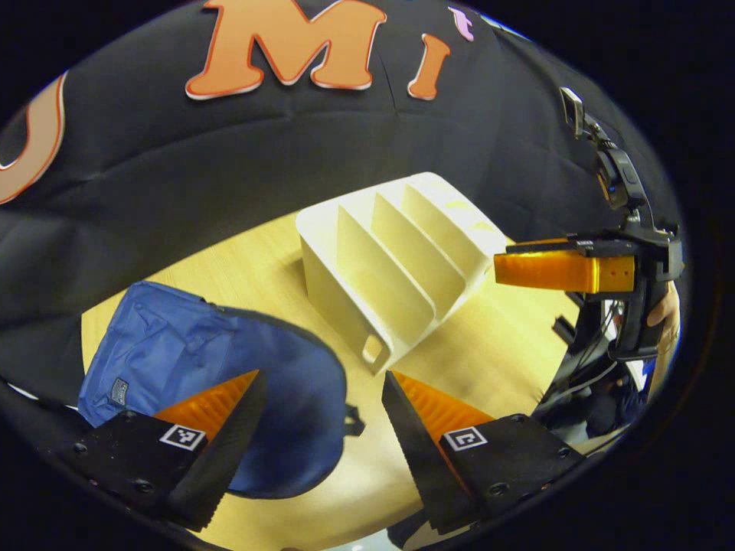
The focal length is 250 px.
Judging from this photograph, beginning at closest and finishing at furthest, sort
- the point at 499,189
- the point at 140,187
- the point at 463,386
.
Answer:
the point at 140,187 → the point at 463,386 → the point at 499,189

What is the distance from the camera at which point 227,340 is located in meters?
0.293

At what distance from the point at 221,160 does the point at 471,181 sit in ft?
3.326

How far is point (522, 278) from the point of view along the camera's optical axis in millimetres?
218

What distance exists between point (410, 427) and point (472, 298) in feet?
1.533

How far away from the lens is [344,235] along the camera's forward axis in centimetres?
40.5

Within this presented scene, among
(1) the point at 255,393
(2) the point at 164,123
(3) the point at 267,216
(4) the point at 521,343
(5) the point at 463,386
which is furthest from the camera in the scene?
(3) the point at 267,216

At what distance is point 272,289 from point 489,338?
46.1 cm

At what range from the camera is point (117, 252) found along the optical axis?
278mm

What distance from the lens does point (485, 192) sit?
0.988m

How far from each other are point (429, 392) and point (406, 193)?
0.444 meters

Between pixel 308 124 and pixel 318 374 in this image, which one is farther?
pixel 308 124

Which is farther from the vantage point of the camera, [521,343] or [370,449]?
[521,343]

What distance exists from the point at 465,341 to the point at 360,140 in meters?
0.565

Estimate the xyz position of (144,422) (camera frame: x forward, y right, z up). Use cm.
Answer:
(4.6, -8.0, -6.5)

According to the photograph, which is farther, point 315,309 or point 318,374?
point 315,309

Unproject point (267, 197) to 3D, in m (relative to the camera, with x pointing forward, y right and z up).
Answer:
(0.488, -0.216, 0.203)

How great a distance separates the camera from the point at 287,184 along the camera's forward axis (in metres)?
0.497

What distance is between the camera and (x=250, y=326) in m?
0.321

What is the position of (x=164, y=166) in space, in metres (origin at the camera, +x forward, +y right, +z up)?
(0.247, -0.302, 0.202)

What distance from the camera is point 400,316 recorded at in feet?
1.300

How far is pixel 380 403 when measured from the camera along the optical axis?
343 millimetres

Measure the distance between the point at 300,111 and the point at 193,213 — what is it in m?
0.307
